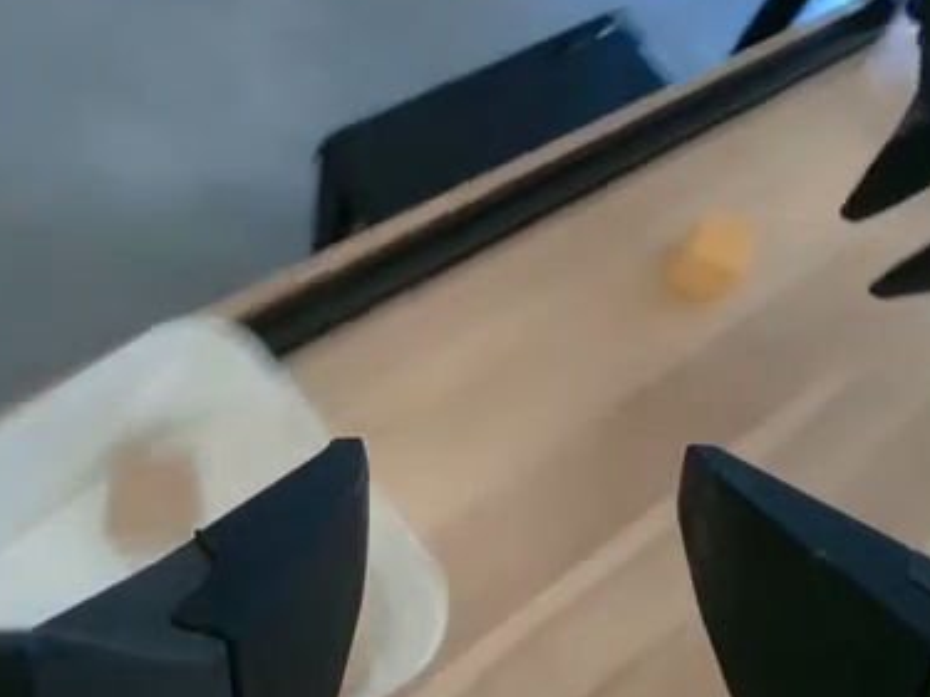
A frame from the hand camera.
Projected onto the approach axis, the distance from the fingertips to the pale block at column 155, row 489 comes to 16.6 centimetres.
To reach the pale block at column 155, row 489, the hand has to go left.
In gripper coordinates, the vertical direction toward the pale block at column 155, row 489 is down.
